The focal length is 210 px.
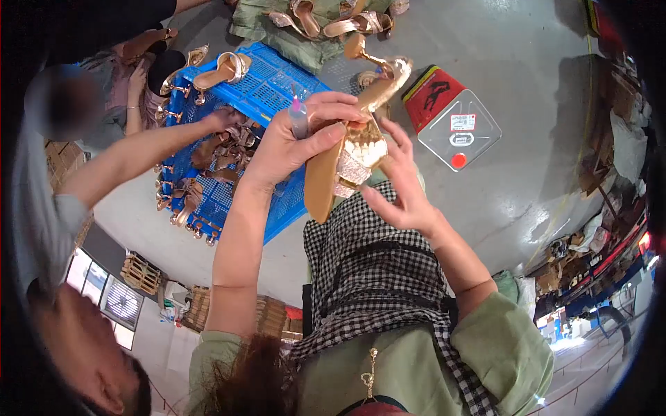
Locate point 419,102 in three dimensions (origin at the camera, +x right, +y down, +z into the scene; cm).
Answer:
(28.8, -35.2, 65.9)

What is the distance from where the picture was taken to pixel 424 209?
0.27m

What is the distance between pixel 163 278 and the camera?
18.426 ft

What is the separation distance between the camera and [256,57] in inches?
23.40

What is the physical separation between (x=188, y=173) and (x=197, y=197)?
0.17 meters

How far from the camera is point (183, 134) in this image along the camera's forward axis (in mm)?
390

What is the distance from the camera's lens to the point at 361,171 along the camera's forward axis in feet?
0.71

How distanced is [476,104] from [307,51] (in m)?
0.65

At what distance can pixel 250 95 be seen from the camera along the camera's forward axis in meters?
0.47

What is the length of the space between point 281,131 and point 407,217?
18.2 centimetres

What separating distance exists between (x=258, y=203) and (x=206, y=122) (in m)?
0.37

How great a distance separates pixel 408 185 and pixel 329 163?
103 millimetres

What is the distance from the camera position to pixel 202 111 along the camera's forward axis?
651 millimetres

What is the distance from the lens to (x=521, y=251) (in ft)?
5.57

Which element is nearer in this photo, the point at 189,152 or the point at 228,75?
the point at 228,75

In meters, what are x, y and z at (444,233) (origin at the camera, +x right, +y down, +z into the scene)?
(0.160, 0.047, 0.290)

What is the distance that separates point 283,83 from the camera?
2.042ft

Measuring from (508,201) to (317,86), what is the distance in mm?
1434

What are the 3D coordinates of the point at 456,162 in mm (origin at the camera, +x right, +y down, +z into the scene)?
(415, -138, 659)
